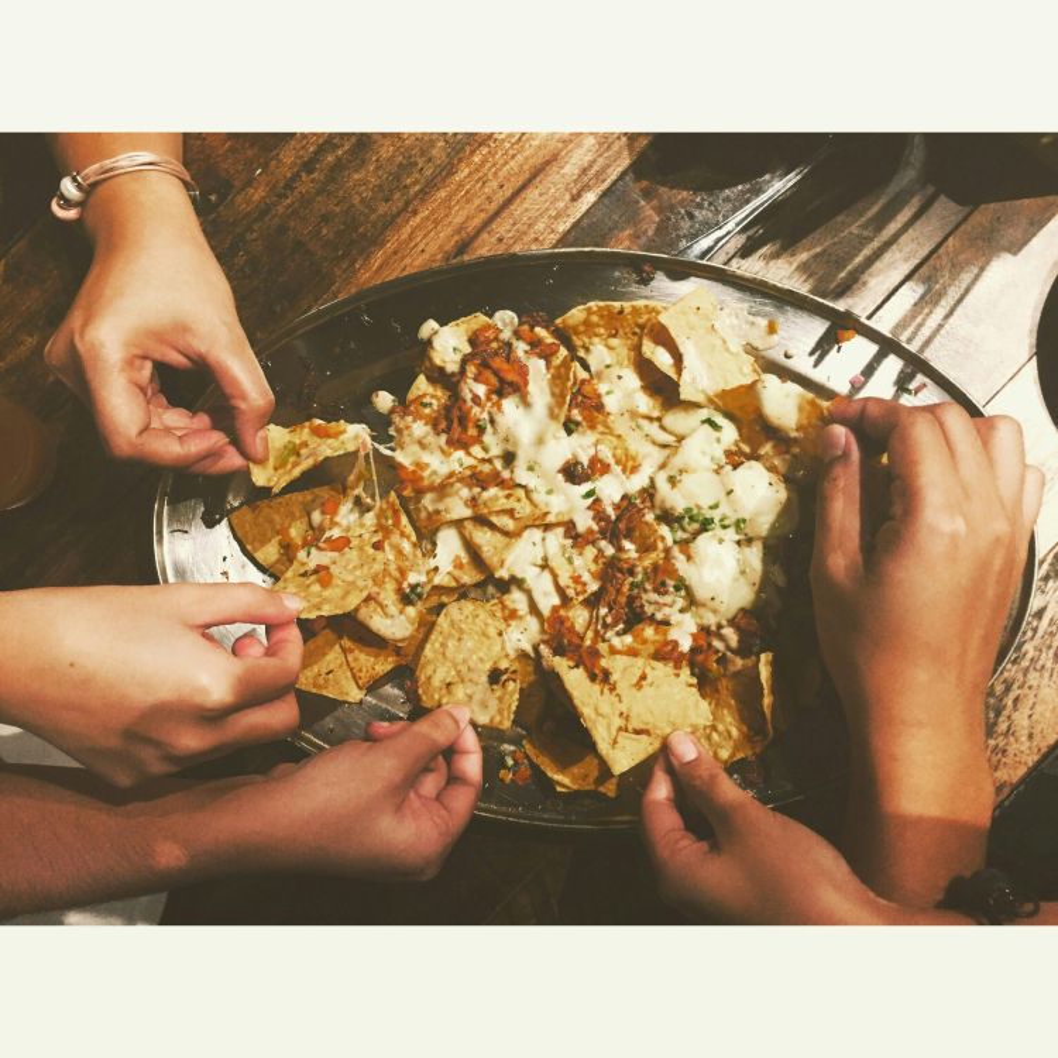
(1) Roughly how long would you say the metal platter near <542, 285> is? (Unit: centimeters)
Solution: approx. 42.6 centimeters
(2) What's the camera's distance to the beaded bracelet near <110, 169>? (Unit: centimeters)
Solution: approx. 42.3 centimeters
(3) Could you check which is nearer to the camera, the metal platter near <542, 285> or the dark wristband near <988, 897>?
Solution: the dark wristband
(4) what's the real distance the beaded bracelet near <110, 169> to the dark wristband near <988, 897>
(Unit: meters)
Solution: approx. 0.500 meters
